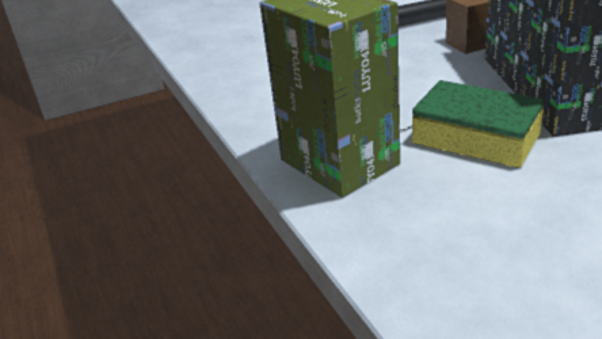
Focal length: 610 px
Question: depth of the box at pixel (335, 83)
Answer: 0.403 m

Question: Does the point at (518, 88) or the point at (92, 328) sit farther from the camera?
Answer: the point at (92, 328)

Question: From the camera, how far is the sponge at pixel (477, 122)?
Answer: 0.461 m

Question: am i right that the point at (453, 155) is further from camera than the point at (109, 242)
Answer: no

